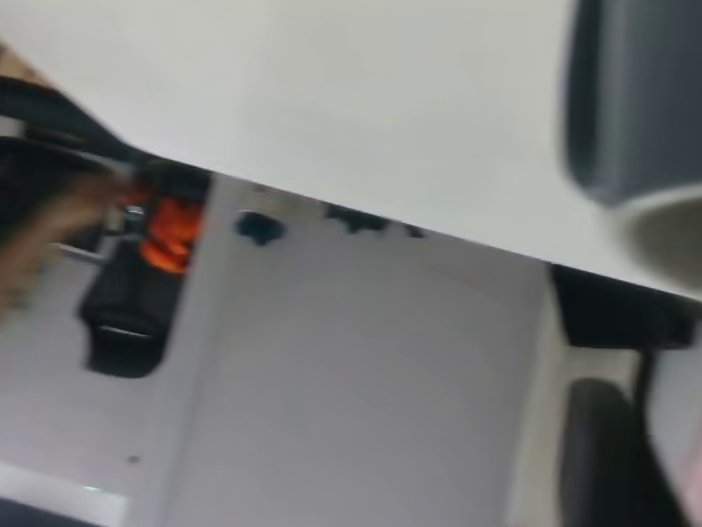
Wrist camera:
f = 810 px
What's the z-distance of the surface at (110, 390) from the camera (cm)? Roughly is fine. Write numbers in words.
three hundred twenty-one centimetres
I need the actual distance from the surface at (110, 390) to the surface at (132, 376), not the on-screen one. Give it in cm. Roughly is fine. Write numbers in words.
twenty-nine centimetres
Find how much deeper the surface at (159, 435) is than the surface at (634, 278) in this image. Give it in cm. Roughly is fine. Write numbers in words.
eighty-five centimetres
